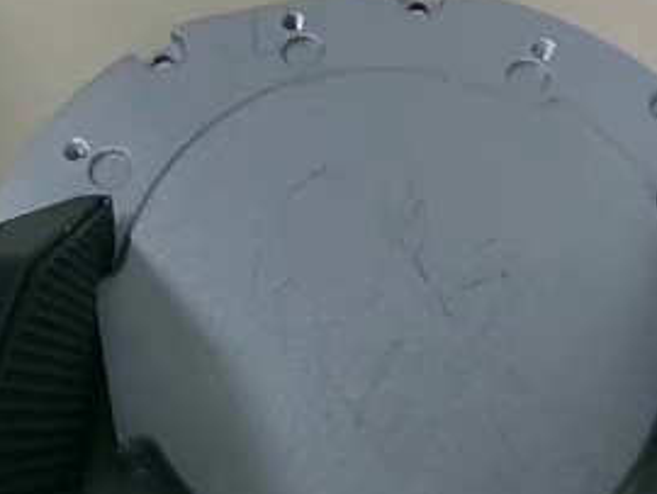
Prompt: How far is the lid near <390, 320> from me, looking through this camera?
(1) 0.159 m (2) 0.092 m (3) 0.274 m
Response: (2) 0.092 m

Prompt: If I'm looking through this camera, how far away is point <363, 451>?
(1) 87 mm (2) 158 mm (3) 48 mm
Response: (1) 87 mm

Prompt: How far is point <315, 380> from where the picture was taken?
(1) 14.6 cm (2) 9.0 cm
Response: (2) 9.0 cm

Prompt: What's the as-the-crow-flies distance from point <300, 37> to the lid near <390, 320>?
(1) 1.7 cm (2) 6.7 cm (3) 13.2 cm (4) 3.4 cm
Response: (4) 3.4 cm

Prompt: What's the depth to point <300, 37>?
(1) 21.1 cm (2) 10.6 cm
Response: (2) 10.6 cm

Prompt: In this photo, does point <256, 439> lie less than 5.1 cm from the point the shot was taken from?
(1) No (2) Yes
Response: (1) No

